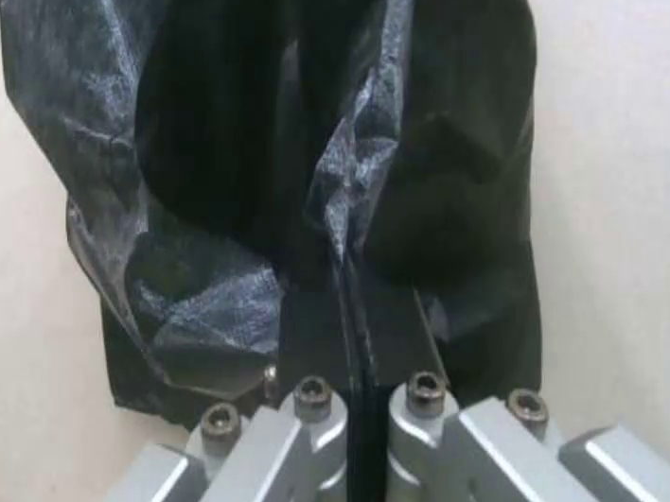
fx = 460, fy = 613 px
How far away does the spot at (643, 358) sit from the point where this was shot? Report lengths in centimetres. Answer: roughly 33.1 centimetres
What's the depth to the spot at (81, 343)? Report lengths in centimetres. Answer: roughly 44.7 centimetres
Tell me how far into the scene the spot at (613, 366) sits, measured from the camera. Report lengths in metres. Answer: roughly 0.336 metres
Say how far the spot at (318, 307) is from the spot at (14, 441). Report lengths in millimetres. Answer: roughly 512 millimetres
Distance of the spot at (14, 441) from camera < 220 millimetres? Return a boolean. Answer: false
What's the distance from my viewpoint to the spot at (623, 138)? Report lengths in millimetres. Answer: roughly 325 millimetres
